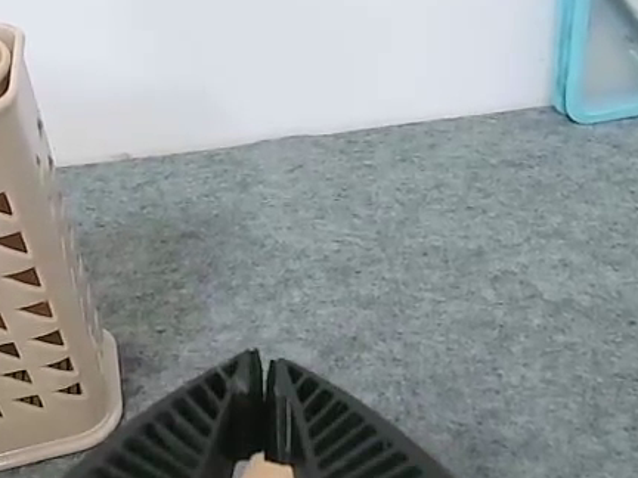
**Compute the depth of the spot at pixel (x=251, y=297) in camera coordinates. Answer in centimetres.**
About 36.0 centimetres from the camera.

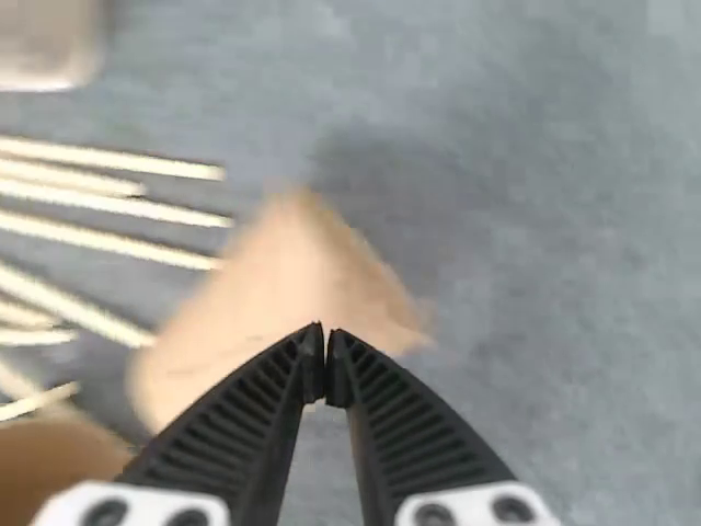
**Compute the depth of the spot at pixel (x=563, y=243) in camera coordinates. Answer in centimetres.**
About 22.0 centimetres from the camera.

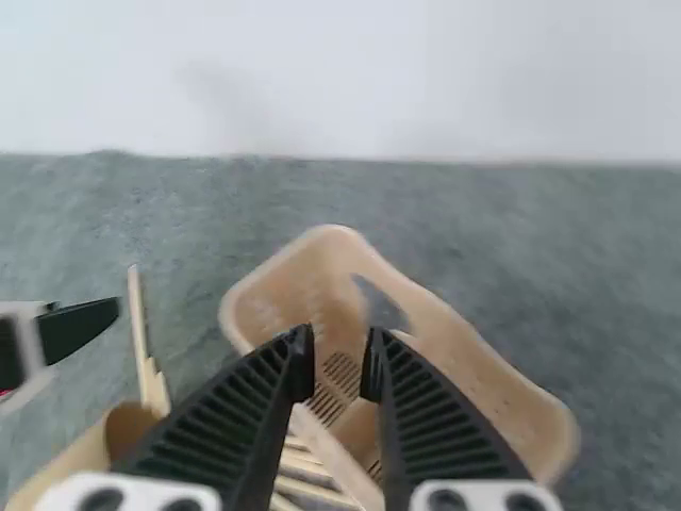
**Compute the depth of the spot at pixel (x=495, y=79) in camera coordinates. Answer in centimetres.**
About 39.1 centimetres from the camera.

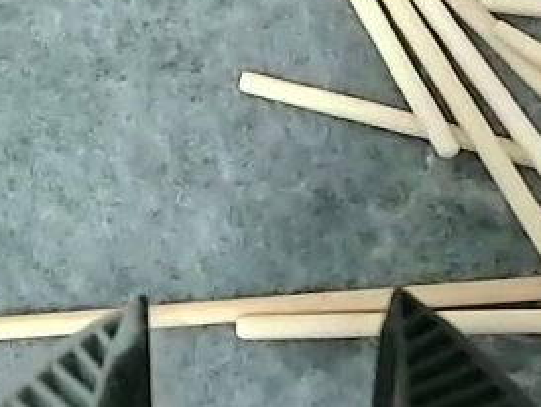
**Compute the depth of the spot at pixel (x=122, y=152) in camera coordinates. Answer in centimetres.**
About 21.6 centimetres from the camera.

